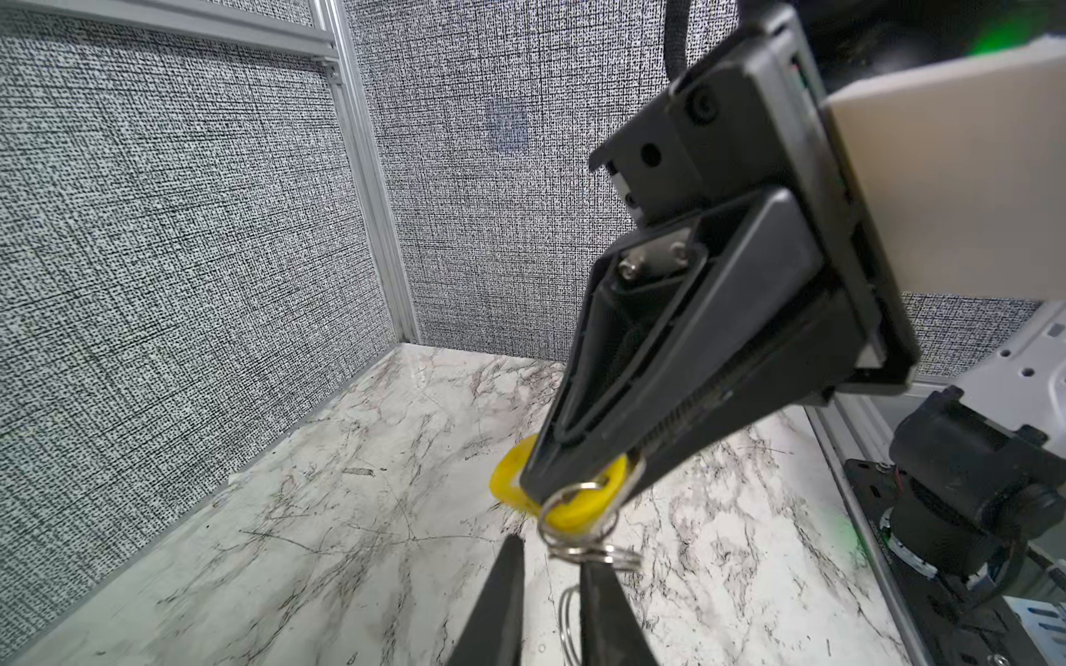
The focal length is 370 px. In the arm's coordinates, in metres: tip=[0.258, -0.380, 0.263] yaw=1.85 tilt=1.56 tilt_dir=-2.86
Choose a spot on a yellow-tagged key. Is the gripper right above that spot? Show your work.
Yellow-tagged key: pixel (571, 513)
Going straight down, the gripper lands at: (546, 557)
Error right in the image ≈ 0.006 m
Error up in the image ≈ -0.008 m (as if seen from straight overhead; perspective puts the point's pixel above the landing spot)
Image right, in the arm's axes = (cos(yaw), sin(yaw)) = (cos(1.85), sin(1.85)) = (-0.276, 0.961)
Image up, in the arm's axes = (-sin(yaw), cos(yaw)) = (-0.961, -0.276)
Move = error right · image right + error up · image up = 0.006 · (-0.276, 0.961) + (-0.008) · (-0.961, -0.276) = (0.006, 0.008) m
Goal = tip + move = (0.258, -0.380) + (0.006, 0.008) = (0.264, -0.372) m
Distance to move = √(0.006² + 0.008²) = 0.010 m
Lined up (within 0.02 m)? 0.010 < 0.02, so yes
